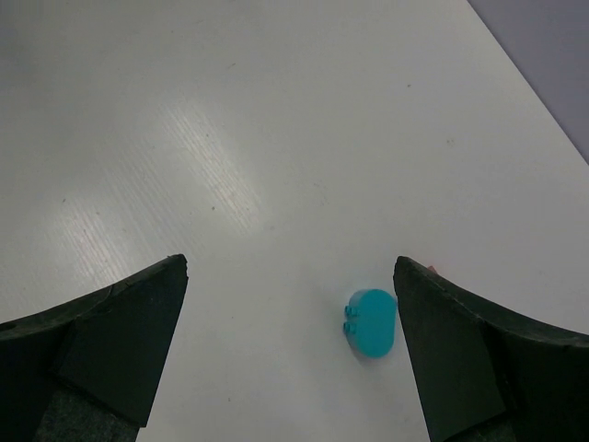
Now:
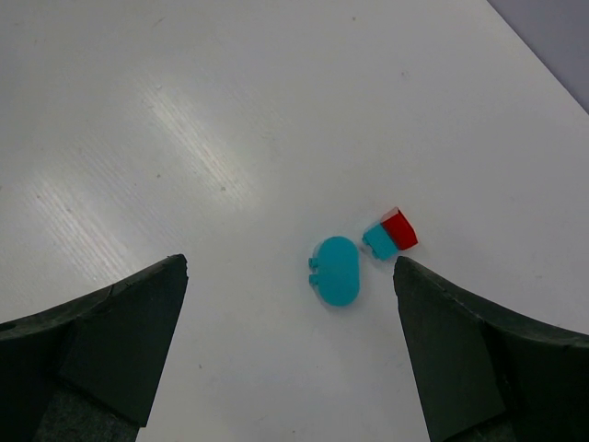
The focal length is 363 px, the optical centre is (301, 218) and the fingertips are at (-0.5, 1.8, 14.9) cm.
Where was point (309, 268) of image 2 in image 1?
[345, 316]
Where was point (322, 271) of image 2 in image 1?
[358, 320]
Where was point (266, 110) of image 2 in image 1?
[320, 160]
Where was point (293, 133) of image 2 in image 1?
[342, 184]
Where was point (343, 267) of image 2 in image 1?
[380, 319]
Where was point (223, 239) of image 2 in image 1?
[265, 277]
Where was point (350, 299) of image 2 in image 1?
[383, 352]
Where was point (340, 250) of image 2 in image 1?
[379, 303]
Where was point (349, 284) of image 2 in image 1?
[383, 337]
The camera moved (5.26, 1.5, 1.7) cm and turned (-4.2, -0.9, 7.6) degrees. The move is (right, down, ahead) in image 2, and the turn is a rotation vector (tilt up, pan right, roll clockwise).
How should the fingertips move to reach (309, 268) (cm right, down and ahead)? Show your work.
In image 1: (345, 316)
Lens distortion: small
Corrected for the turn = (345, 316) rotated by (4.2, 0.9, -7.6) degrees = (361, 281)
Disparity in x = 361 - 309 = 52 px
Pixels from centre = 361 - 301 = 60 px
Depth = (focal length · move right - pixels from centre · move ahead) / disparity = (363 · 5.26 - 60 · 1.7) / 52 = (1909.38 - 102) / 52 = 1807.38 / 52 = 34.8 cm
Right of the camera = (x - centre x) · depth / focal length = (309 - 301) · 34.8 / 363 = 0.8 cm
Down from the camera = (y - centre y) · depth / focal length = (268 - 218) · 34.8 / 363 = 4.8 cm
From the fingertips = (right, down, depth) - fingertips = (0.8, 4.8, 34.8) - (-0.5, 1.8, 14.9) = (1.3, 3.0, 19.9) cm
Between the fingers? no
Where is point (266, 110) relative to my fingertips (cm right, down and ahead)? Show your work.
In image 1: (320, 160)
Lens distortion: small
Corrected for the turn = (320, 160) rotated by (4.2, 0.9, -7.6) degrees = (316, 130)
Disparity in x = 316 - 266 = 50 px
Pixels from centre = 316 - 301 = 15 px
Depth = (focal length · move right - pixels from centre · move ahead) / disparity = (363 · 5.26 - 15 · 1.7) / 50 = (1909.38 - 25.5) / 50 = 1883.88 / 50 = 37.7 cm
Right of the camera = (x - centre x) · depth / focal length = (266 - 301) · 37.7 / 363 = -3.6 cm
Down from the camera = (y - centre y) · depth / focal length = (110 - 218) · 37.7 / 363 = -11.2 cm
From the fingertips = (right, down, depth) - fingertips = (-3.6, -11.2, 37.7) - (-0.5, 1.8, 14.9) = (-3.1, -13.0, 22.8) cm
Between the fingers? no
